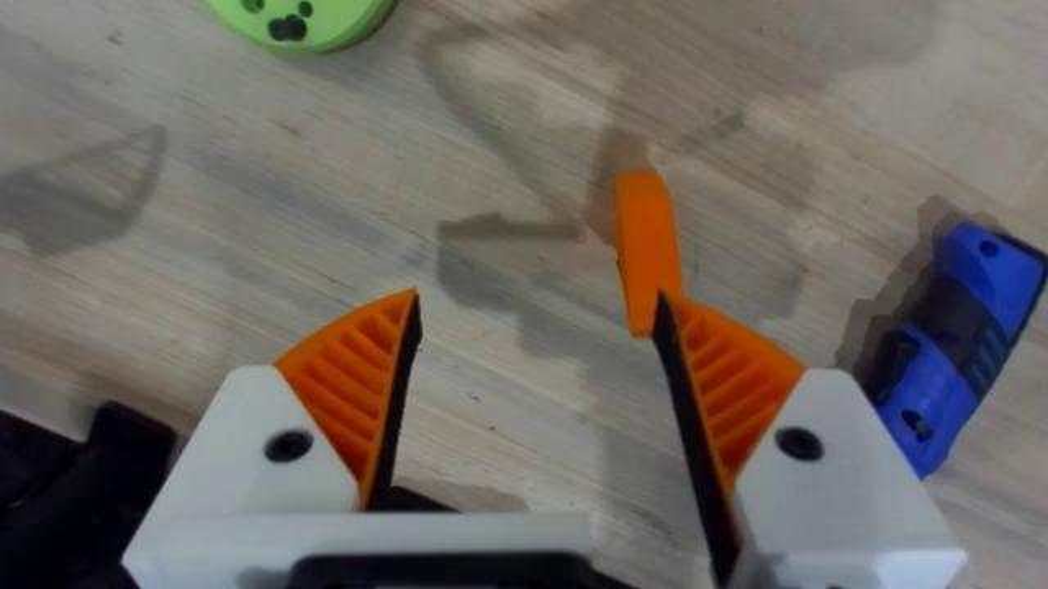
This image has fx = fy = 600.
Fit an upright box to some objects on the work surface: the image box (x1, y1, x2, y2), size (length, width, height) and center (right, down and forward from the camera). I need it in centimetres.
orange block: [616, 172, 683, 337], [4.2, 2.2, 9.0], [4.8, -2.4, 24.8] cm

